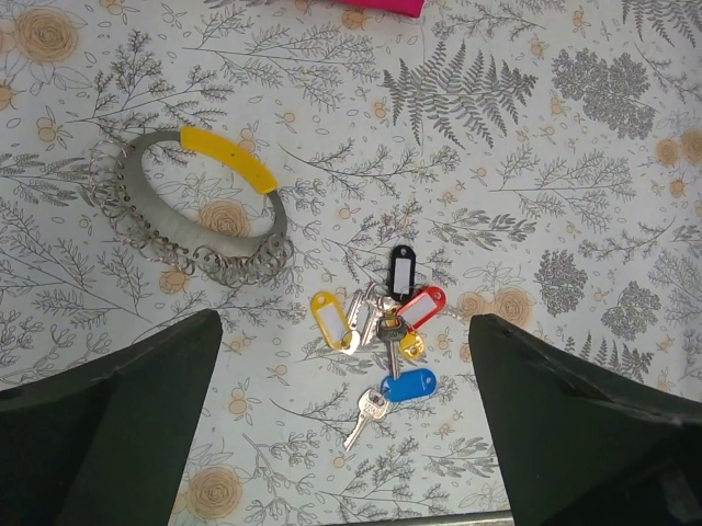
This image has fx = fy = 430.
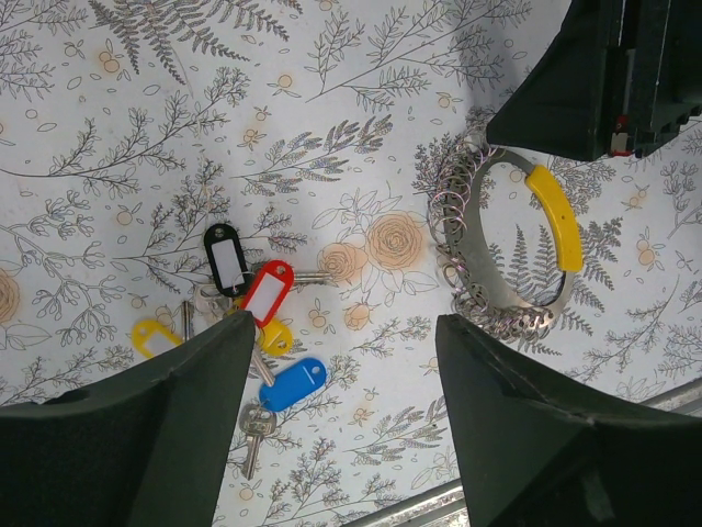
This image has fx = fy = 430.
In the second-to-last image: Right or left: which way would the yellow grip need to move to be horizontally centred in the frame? Right.
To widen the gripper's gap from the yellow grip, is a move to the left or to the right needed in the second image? Left.
